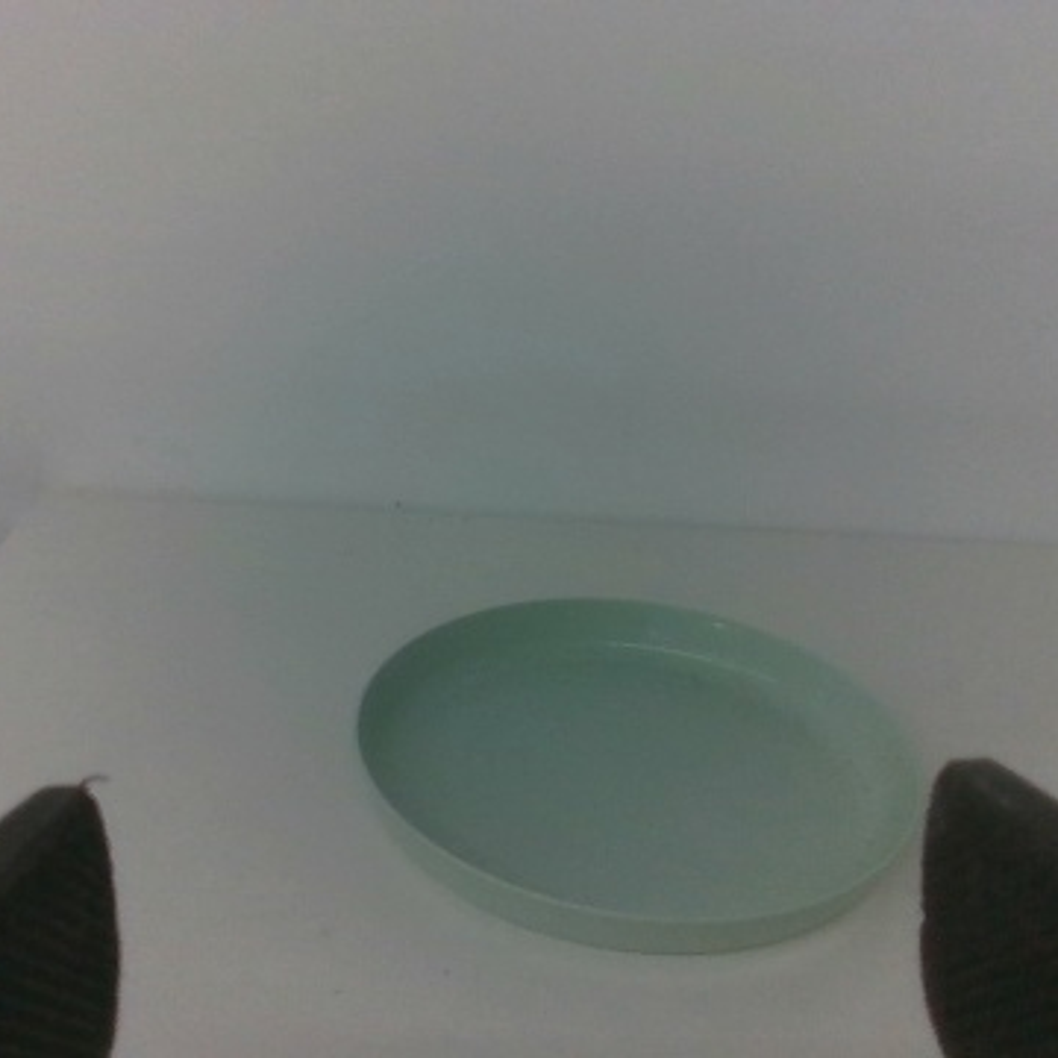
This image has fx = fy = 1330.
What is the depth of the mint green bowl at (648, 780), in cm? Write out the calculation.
Real size ≈ 18.8 cm
Edge pixels: (371, 775), (915, 775)
Apparent size = 915 - 371 = 544 px
Distance = focal length × real size / apparent size = 1330 × 18.8 / 544 = 46.0 cm
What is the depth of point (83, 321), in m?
0.621
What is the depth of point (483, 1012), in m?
0.364
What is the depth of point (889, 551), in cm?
64.6
